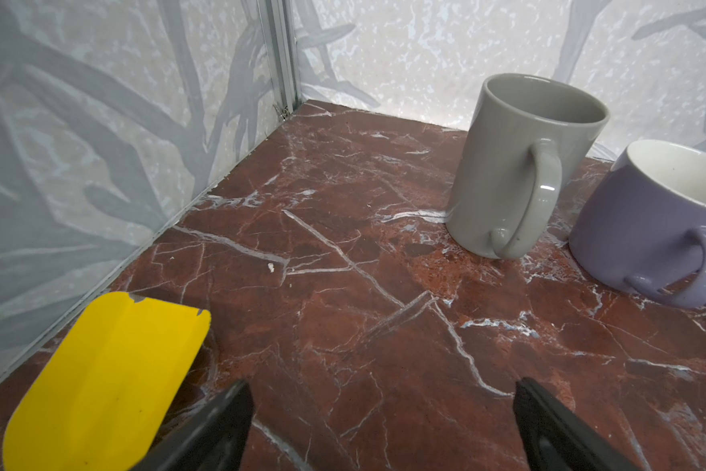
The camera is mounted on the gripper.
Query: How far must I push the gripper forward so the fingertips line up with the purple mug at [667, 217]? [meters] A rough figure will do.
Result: About 0.10 m along the axis.
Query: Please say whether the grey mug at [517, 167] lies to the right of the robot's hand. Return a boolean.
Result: true
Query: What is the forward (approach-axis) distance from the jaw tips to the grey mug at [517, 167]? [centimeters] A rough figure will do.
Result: Roughly 11 cm.
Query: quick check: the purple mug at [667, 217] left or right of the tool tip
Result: Right.
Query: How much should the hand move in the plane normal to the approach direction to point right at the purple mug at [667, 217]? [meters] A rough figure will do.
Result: Move the gripper 0.18 m to the right and 0.02 m up.
